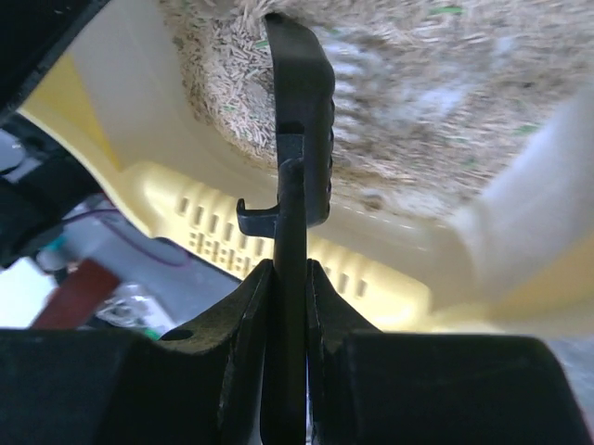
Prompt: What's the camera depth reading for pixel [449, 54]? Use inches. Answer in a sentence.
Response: It's about 7.2 inches away.

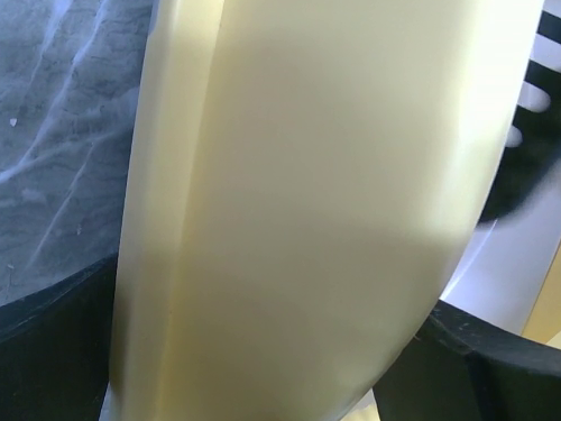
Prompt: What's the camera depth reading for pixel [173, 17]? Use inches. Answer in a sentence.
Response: It's about 3.0 inches away.

